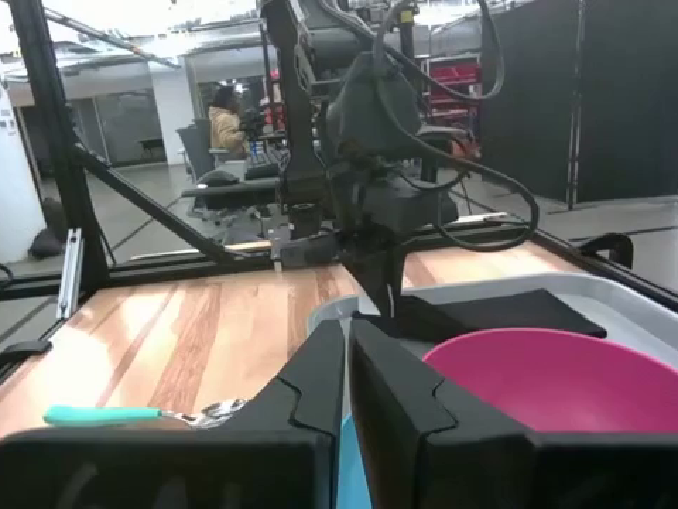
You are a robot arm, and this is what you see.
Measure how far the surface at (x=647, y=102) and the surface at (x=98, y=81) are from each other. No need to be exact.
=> about 4.81 meters
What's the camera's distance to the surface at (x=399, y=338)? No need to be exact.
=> about 0.50 meters
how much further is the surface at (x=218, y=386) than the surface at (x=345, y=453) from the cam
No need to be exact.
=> about 0.14 meters
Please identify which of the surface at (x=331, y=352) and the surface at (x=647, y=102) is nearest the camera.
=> the surface at (x=331, y=352)
